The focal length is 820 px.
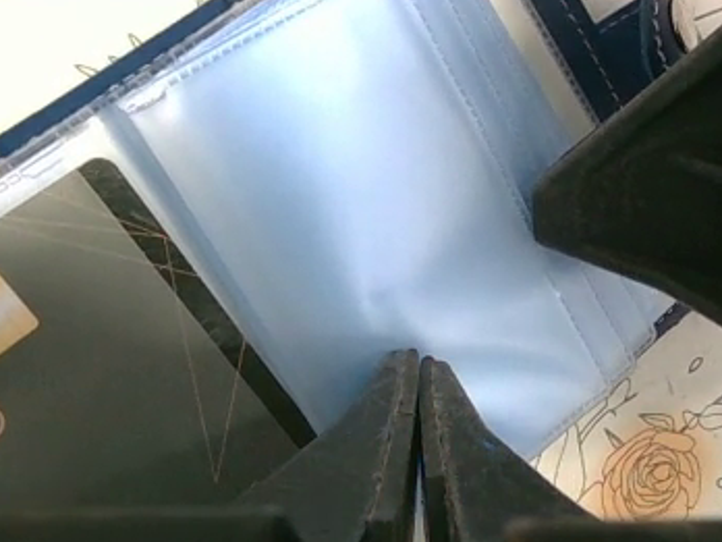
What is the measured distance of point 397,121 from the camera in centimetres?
14.3

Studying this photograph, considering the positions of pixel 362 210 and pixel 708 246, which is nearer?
pixel 708 246

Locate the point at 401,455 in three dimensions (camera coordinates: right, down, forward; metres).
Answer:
(0.005, 0.022, 0.096)

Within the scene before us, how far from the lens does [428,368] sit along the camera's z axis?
13.4 cm

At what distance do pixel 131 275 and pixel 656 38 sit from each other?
4.47 inches

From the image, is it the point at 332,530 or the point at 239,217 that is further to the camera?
the point at 239,217

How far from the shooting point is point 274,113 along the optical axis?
0.453ft

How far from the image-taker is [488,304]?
0.149 meters

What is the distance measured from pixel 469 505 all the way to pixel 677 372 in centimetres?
11.2

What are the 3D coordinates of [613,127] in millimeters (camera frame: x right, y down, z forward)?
(39, -22, 124)

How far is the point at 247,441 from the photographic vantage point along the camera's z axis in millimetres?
140

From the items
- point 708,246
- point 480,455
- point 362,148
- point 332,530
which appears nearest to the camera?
point 332,530

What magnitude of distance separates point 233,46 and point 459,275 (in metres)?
0.056

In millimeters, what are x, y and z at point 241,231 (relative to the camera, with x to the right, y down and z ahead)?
(-20, -7, 137)

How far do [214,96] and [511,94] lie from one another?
0.053m

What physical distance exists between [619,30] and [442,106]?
0.046 metres

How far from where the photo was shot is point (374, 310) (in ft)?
0.478

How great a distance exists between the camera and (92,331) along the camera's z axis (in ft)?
0.430

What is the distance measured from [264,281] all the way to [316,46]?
0.133 ft

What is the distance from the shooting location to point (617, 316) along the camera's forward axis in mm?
152

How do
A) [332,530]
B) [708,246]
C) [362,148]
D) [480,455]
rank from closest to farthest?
[332,530], [480,455], [708,246], [362,148]

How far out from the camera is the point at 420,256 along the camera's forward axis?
0.481ft
